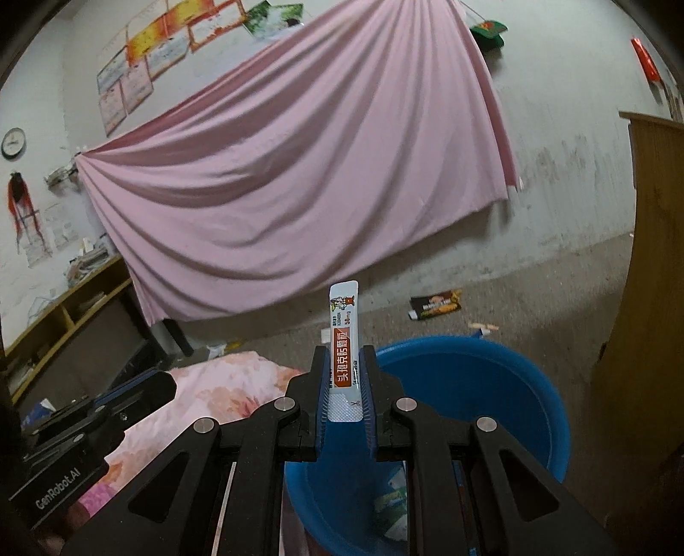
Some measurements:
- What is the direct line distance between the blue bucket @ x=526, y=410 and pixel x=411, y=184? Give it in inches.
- about 32.4 inches
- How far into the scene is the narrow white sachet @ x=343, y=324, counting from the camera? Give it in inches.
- about 5.4 inches
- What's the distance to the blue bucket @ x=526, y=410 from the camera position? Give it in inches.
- about 7.8 inches
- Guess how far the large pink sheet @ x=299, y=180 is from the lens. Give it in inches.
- about 35.3 inches
